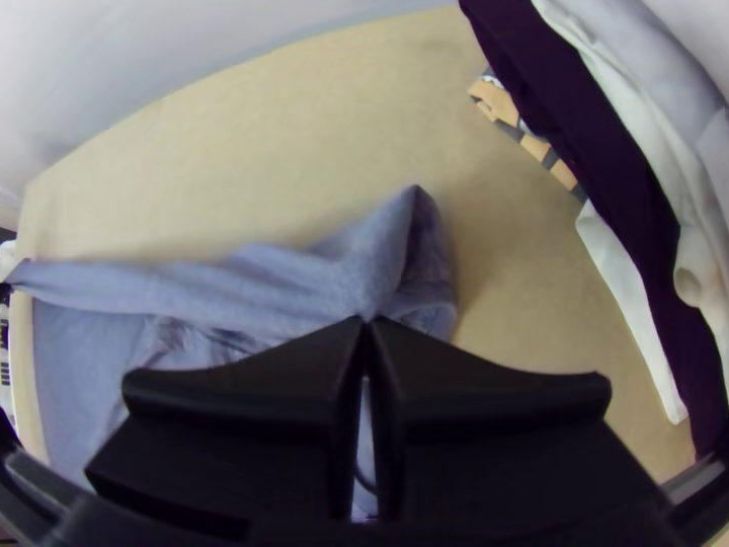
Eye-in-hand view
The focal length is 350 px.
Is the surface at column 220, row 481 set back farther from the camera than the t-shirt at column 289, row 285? no
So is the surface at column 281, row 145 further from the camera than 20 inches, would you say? no
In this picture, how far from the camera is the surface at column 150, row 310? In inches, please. 9.7 inches
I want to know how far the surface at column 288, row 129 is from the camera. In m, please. 0.232 meters
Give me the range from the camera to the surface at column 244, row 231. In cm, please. 23.2 centimeters
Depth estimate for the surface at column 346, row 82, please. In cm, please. 22.0 centimeters
